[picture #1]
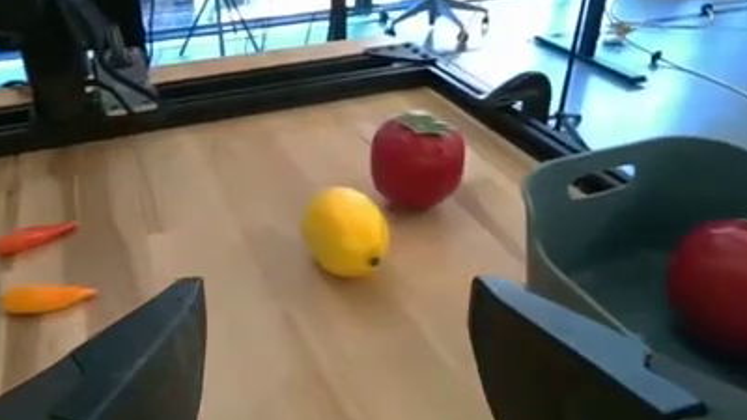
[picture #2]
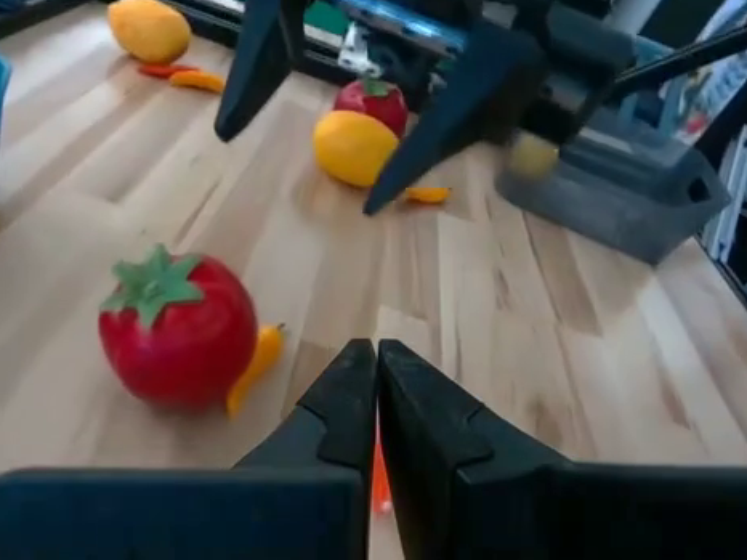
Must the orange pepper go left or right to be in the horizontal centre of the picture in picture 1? right
